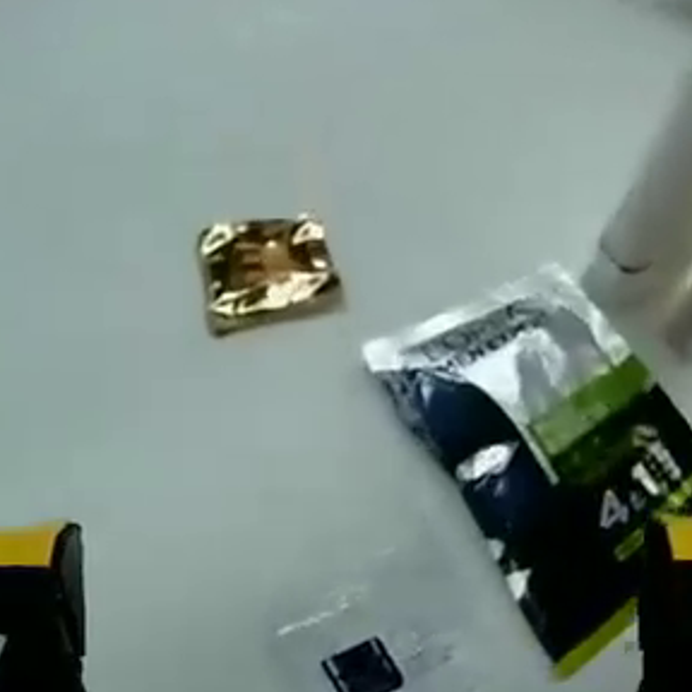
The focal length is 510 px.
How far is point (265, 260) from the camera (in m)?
0.244
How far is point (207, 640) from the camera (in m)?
0.147
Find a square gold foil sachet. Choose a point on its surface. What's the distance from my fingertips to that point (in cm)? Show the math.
Where the fingertips would meet: at (336, 507), depth: about 12.4 cm
Square gold foil sachet: at (267, 270), depth: about 24.0 cm
Forward = object depth - fingertip depth = 24.0 - 12.4 = 11.6 cm
Right of the fingertips: about -3.5 cm
Down from the fingertips: about -7.0 cm
Total distance = sqrt(forward^2 + right^2 + down^2) = sqrt(11.6^2 + (-3.5)^2 + (-7.0)^2) = 14.0 cm
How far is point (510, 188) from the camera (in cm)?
28.6
